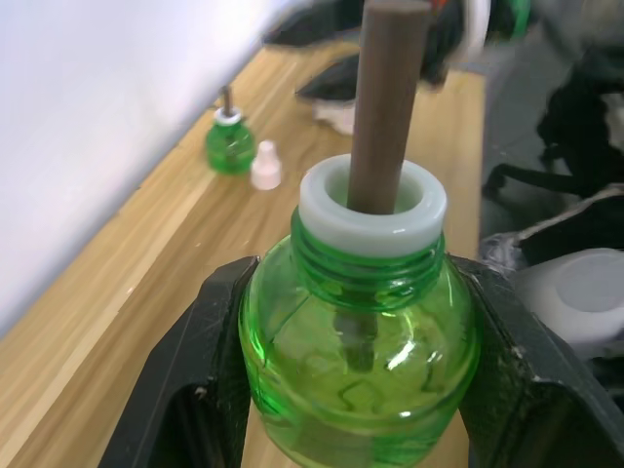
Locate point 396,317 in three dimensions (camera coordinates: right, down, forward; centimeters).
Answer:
(1.5, 1.4, 6.4)

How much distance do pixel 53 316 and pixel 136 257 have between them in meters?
0.07

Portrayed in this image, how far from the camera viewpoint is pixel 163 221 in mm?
322

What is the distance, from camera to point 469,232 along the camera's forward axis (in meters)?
0.31

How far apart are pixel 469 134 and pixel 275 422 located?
15.38 inches

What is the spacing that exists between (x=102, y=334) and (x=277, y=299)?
242 millimetres

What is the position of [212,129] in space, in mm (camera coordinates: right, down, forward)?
(-86, -93, 347)

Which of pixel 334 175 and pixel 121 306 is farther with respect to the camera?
pixel 121 306

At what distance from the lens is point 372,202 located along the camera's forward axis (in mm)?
64

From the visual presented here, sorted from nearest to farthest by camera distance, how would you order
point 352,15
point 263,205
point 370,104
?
1. point 370,104
2. point 352,15
3. point 263,205

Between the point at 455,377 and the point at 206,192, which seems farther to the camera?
the point at 206,192

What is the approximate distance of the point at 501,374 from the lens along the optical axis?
63 mm

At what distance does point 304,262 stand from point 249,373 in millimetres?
23

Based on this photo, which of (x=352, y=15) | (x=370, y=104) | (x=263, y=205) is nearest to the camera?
(x=370, y=104)

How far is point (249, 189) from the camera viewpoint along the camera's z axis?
0.34m

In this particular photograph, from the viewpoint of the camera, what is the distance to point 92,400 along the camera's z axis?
0.24 m

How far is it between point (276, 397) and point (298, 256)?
2.5 cm

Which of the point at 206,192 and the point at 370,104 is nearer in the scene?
the point at 370,104

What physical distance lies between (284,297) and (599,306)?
1.085 feet

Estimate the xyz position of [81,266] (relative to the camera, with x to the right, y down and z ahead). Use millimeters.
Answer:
(-175, 26, 298)

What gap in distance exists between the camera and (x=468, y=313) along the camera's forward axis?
70 mm

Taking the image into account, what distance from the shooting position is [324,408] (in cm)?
6.5

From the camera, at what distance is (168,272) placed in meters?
0.29
